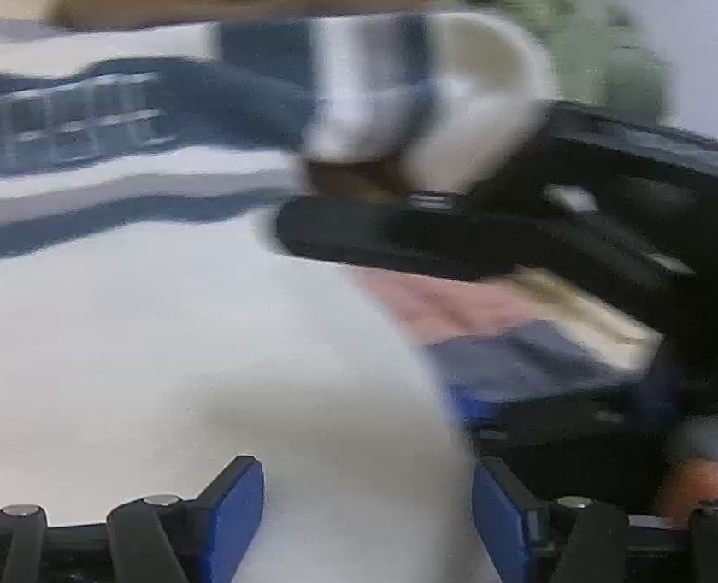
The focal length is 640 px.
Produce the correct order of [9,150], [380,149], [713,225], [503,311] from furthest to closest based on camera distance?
[380,149], [503,311], [9,150], [713,225]

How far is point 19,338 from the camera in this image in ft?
0.733

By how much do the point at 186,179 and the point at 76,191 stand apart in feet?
0.215

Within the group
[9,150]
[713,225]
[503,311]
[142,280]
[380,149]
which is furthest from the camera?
[380,149]

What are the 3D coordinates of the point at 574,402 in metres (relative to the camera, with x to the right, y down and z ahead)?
(0.064, 0.033, 0.180)

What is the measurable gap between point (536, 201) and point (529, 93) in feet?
1.153

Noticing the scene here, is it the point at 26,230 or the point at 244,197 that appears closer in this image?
the point at 26,230

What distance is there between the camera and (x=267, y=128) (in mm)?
418

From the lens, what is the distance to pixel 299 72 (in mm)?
498

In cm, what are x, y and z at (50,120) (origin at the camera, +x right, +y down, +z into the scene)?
(-19.0, -10.7, 35.1)

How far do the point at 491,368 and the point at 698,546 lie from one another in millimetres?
294

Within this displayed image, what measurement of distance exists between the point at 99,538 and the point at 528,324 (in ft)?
1.164

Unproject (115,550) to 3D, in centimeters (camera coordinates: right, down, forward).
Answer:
(-3.6, 3.7, 8.3)

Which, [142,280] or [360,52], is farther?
[360,52]

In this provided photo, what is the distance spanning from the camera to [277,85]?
0.439 meters

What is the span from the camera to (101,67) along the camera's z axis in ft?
1.228

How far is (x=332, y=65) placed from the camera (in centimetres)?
50.3

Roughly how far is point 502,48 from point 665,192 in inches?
15.50

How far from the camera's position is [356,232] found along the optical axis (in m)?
0.153

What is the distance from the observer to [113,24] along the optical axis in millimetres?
556

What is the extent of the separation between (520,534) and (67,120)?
1.187 ft

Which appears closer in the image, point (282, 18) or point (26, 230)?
point (26, 230)

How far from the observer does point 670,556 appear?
86 millimetres
